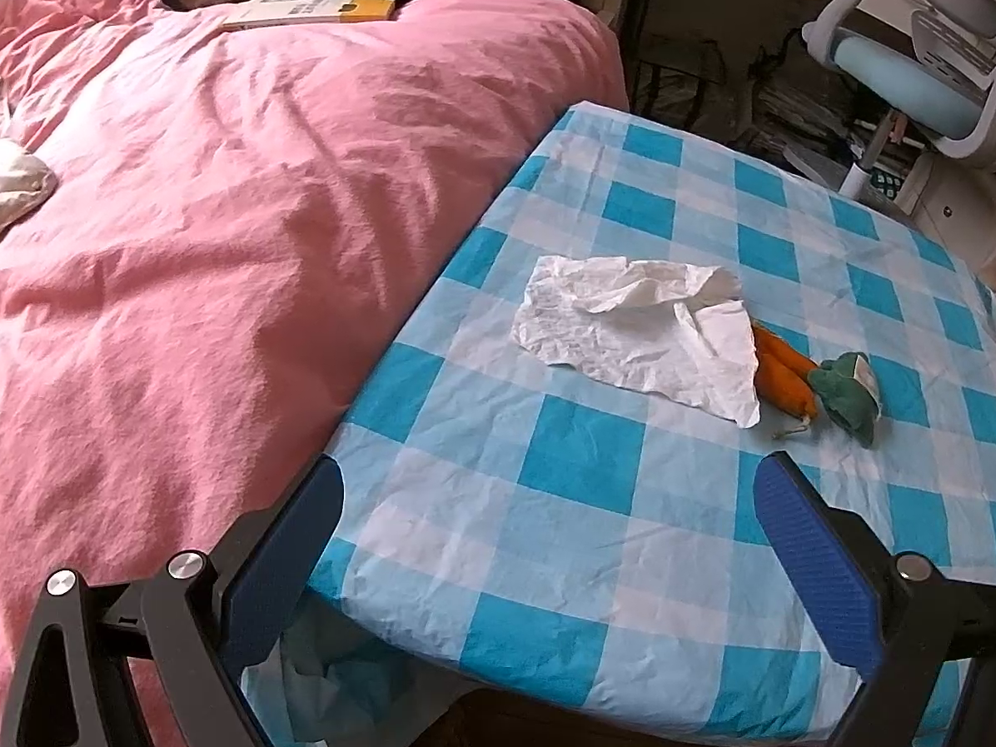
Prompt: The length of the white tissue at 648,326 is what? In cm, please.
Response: about 14 centimetres

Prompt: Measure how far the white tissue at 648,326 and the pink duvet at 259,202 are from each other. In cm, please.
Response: about 25 centimetres

